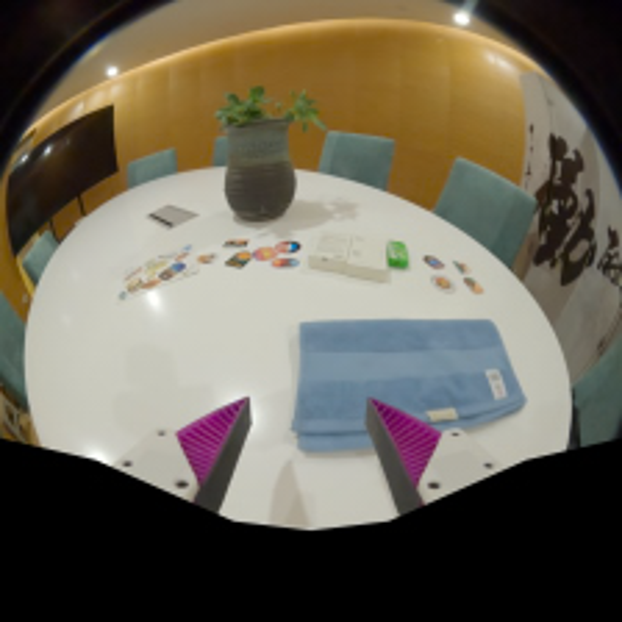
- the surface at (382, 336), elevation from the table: 1.8cm.
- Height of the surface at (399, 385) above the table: 1.8cm.
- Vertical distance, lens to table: 27.4cm.
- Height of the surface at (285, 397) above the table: 0.0cm.
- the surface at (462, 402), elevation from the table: 2.0cm.
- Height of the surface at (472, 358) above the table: 1.9cm.
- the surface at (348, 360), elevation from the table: 1.7cm.
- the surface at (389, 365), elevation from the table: 1.8cm.
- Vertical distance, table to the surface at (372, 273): 1.7cm.
